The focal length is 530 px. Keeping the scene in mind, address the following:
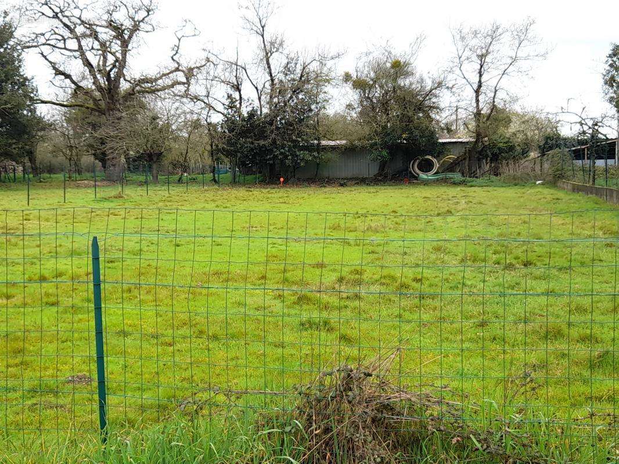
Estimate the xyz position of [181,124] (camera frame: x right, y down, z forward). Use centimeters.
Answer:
(-702, -591, 2909)

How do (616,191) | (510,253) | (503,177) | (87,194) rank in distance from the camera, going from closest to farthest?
(510,253), (616,191), (87,194), (503,177)

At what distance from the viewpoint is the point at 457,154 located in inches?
1266

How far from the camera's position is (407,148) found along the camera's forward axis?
3102cm

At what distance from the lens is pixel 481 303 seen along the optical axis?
6.03 m

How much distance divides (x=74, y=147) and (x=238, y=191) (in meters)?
17.4

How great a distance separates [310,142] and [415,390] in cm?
2729

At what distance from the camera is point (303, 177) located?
32.3 metres

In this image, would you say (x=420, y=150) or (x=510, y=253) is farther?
(x=420, y=150)

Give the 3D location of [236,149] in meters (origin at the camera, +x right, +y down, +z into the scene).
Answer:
(-4.10, -4.62, 29.64)

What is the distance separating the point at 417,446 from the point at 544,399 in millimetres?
1355

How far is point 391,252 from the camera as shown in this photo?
908 centimetres

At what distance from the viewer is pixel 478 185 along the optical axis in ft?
87.2

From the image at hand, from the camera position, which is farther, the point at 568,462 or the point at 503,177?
the point at 503,177

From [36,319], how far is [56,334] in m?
0.57

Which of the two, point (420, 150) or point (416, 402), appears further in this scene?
point (420, 150)

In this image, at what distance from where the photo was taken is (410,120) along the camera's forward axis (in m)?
29.6

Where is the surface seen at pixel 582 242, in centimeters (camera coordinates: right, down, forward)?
(473, 18, 920)

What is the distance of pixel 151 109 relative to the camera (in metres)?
29.4

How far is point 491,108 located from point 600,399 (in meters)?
28.4

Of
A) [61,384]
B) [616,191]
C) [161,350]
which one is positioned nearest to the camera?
[61,384]

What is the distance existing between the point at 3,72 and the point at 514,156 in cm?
2766

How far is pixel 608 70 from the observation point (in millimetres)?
21234
